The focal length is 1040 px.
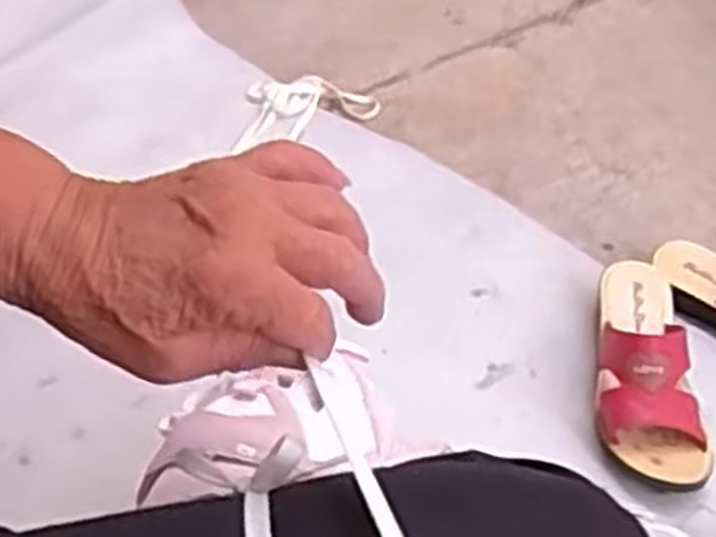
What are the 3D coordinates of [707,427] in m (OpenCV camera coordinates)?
(0.295, 0.134, 0.865)

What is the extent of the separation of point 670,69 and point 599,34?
104 millimetres

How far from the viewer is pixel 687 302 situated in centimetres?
95.8

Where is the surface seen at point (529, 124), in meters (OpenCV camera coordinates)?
(0.196, -0.165, 1.180)

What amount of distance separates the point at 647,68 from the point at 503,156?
0.249 meters

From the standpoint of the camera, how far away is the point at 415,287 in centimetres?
100.8

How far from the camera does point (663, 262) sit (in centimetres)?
96.4

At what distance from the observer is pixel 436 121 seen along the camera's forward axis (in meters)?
1.197

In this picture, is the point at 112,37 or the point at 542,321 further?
the point at 112,37

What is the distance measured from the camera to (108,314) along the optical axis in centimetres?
35.1

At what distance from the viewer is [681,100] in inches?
47.65

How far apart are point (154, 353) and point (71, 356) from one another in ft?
2.065

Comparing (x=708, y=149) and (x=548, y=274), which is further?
(x=708, y=149)

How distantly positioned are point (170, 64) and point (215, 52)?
2.72 inches

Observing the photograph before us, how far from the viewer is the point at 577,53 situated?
1.269 meters

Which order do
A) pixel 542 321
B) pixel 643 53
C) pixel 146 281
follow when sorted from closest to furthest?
pixel 146 281 < pixel 542 321 < pixel 643 53

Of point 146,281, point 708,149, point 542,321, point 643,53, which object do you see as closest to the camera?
point 146,281

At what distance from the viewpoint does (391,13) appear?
4.514 feet

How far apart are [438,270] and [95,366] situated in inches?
13.21

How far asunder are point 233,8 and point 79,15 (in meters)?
0.227

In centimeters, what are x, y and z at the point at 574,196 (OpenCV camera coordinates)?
(23.2, -7.7, 110.1)

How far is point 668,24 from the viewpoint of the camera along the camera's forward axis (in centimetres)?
130.4

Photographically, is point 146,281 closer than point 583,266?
Yes
